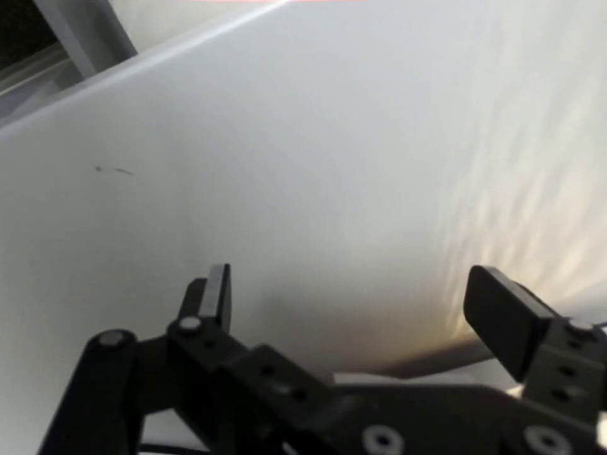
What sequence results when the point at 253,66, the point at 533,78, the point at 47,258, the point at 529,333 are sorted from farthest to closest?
the point at 47,258, the point at 533,78, the point at 253,66, the point at 529,333

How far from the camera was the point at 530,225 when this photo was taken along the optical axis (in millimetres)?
291

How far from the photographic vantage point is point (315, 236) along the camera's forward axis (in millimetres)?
276

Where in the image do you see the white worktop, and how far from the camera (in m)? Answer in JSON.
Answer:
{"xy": [274, 158], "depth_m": 0.242}

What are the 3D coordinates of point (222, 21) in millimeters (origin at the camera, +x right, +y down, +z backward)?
(-39, -99, -204)

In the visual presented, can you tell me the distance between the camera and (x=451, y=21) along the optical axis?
0.214 meters

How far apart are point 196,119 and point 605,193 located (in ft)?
0.817

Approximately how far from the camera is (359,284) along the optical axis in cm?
30.4

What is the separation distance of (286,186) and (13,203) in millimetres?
158

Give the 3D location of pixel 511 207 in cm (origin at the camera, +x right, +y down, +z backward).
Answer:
(12.7, -1.2, -28.1)

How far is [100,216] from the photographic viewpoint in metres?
0.247

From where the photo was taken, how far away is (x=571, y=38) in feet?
0.744

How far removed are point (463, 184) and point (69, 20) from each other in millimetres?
297

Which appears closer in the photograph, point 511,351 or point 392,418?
point 392,418

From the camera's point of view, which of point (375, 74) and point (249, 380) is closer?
point (249, 380)

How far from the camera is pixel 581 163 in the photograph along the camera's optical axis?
0.882 ft

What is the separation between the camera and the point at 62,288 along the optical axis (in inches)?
10.78

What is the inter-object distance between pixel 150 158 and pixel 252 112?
62 millimetres
